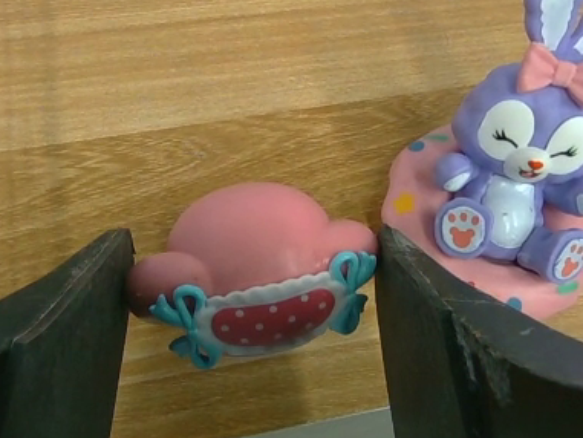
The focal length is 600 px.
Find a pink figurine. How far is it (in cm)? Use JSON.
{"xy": [256, 273], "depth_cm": 12.7}
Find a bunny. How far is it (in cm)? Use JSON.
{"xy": [527, 127], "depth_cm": 14.9}
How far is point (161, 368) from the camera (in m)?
0.166
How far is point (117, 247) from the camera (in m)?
0.131
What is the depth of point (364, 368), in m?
0.169
